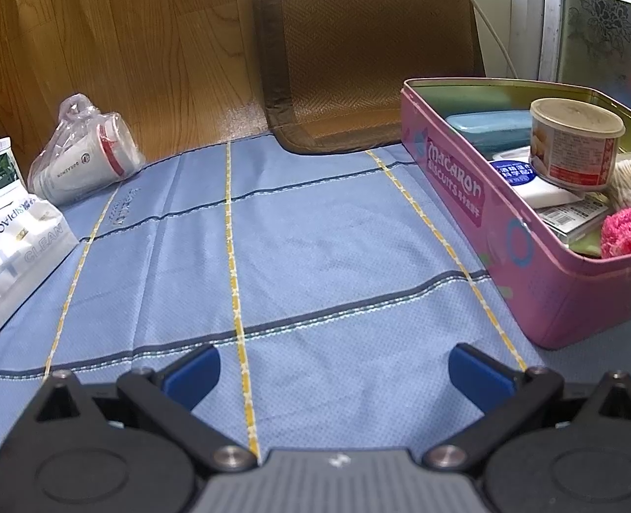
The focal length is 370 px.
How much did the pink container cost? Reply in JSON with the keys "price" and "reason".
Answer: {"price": null, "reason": "The photo does not show what the pink container cost, so I can't tell."}
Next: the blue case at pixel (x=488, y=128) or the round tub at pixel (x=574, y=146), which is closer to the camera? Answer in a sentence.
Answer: The nearer one is the round tub.
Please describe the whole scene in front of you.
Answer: My two dark gripper fingers with blue pads are open over a blue fabric surface crossed by yellow and dark stitched lines. On the right is a pink container holding several items, and on the left are a white package and something wrapped in clear plastic. Behind them are a wood-grain surface and a brown woven-looking panel.
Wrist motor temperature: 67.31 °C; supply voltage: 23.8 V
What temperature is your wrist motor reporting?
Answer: My wrist motor is reporting 67.31 °C.
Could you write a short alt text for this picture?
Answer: A robot gripper with blue pads faces a blue cloth surface with a pink tin of assorted items on the right and white packages on the left.
